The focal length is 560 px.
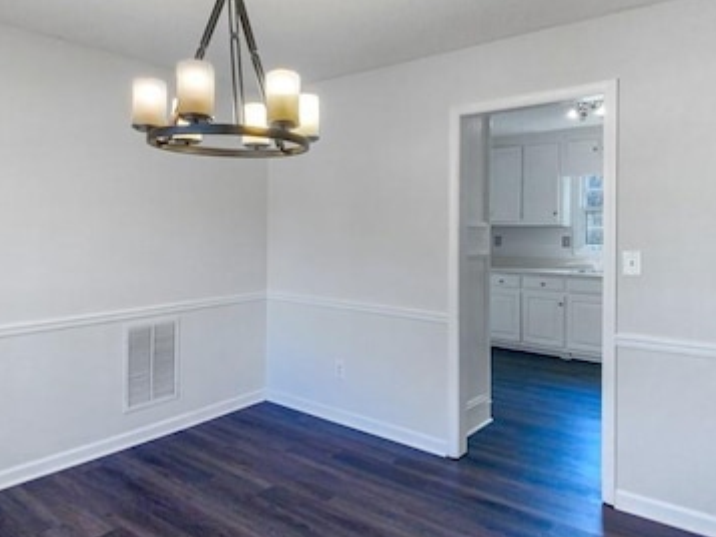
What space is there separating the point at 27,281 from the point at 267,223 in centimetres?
193

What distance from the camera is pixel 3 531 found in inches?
108

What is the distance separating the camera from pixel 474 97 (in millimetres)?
3484

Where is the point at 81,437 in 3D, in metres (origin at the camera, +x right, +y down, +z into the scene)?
(-1.71, 1.01, 3.50)

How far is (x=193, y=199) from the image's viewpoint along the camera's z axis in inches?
158

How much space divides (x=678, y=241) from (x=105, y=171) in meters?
3.27

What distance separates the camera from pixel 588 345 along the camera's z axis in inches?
234

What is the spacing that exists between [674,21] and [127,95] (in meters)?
3.18

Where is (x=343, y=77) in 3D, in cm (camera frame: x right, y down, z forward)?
(-12, -145, 408)

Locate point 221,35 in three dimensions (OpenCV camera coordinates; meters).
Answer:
(-0.81, -1.38, 3.12)

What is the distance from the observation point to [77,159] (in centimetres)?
330

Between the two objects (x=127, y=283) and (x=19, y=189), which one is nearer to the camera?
(x=19, y=189)

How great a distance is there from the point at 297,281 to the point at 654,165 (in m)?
2.59

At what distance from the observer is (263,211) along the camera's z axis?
15.0 feet

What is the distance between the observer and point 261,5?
8.77ft

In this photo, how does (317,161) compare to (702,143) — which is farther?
(317,161)

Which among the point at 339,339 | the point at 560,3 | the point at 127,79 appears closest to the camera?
the point at 560,3

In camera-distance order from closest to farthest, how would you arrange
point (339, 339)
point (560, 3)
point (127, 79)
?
point (560, 3)
point (127, 79)
point (339, 339)

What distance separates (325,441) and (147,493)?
1.21 m

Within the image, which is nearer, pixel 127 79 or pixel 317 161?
pixel 127 79

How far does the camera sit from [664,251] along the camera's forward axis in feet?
9.69

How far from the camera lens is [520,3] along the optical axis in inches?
109

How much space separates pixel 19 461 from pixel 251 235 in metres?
2.14
